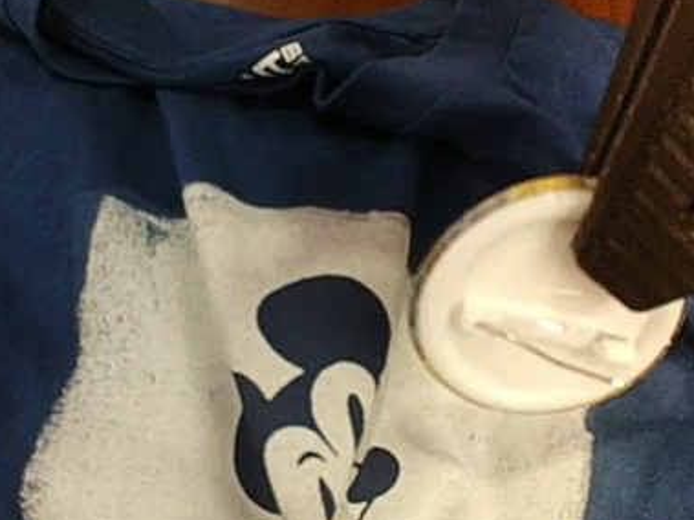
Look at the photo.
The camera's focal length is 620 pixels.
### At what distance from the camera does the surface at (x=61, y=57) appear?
about 177 mm

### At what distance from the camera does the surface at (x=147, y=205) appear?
about 157 mm

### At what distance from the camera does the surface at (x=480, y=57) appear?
about 191 mm

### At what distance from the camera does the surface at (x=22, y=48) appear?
about 182 mm

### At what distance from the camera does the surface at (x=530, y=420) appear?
about 151 mm

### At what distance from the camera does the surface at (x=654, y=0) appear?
about 66 mm

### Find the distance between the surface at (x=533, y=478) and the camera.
about 142 mm

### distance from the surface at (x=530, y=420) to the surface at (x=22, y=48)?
about 196 mm

